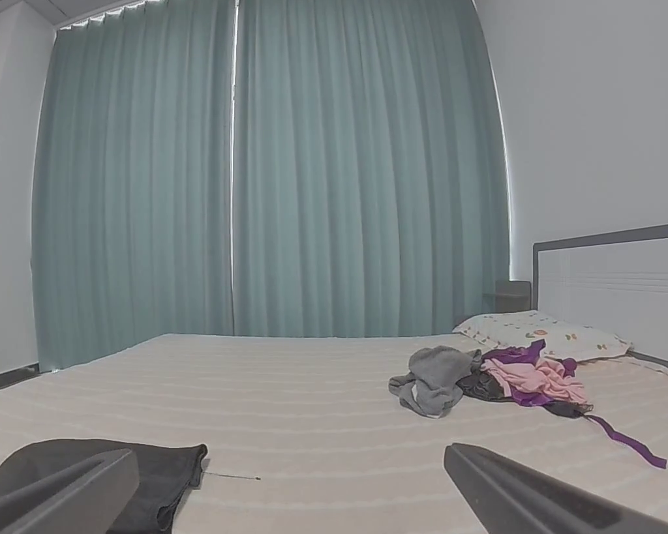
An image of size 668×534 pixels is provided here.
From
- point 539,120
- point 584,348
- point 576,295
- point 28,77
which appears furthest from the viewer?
point 28,77

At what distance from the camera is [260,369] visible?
41.10 inches

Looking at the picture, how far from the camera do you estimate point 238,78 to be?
1.982m

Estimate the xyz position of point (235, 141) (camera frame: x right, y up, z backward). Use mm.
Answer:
(-590, 783, -1976)

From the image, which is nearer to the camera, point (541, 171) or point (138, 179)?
point (541, 171)

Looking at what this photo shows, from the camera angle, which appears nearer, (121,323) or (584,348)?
(584,348)

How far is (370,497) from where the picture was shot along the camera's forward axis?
1.360ft

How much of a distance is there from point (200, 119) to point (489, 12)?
2029 millimetres

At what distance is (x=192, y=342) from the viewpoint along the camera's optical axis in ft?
4.909

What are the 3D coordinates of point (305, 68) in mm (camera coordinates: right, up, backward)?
(-149, 1265, -1992)

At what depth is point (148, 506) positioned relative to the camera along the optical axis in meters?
0.322

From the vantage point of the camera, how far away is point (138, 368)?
98.0 centimetres

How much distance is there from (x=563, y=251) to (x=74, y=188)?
2.987m

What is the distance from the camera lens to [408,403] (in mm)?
724

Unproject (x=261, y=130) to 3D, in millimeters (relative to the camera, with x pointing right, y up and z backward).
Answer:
(-426, 845, -1981)

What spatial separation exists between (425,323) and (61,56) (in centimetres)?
344.4

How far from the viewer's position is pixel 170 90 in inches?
77.80

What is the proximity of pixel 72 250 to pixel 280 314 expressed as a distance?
1.578 meters

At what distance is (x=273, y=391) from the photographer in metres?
0.838

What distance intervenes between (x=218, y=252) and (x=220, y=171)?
0.504m

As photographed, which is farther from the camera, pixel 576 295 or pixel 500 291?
pixel 500 291

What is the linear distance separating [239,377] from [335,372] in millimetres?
299

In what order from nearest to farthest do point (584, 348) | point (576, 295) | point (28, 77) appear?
point (584, 348) → point (576, 295) → point (28, 77)
